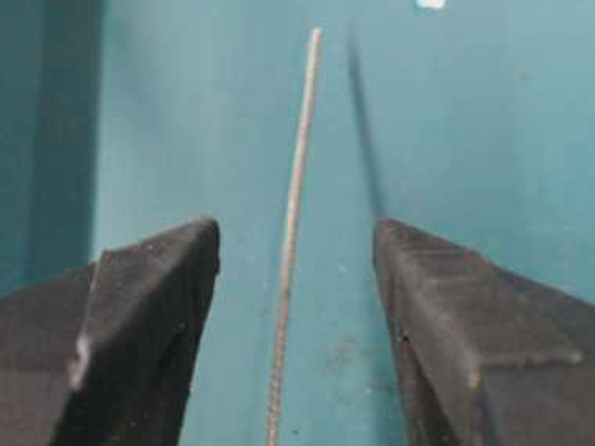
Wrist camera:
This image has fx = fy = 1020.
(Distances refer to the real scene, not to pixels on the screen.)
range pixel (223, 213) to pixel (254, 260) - 1.2 centimetres
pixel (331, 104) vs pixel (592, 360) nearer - pixel (592, 360)
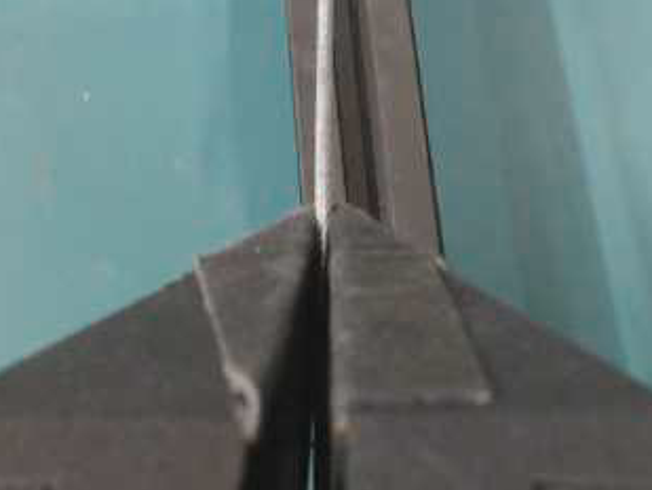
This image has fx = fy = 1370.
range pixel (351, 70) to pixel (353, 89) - 0.4 centimetres
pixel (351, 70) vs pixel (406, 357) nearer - pixel (406, 357)
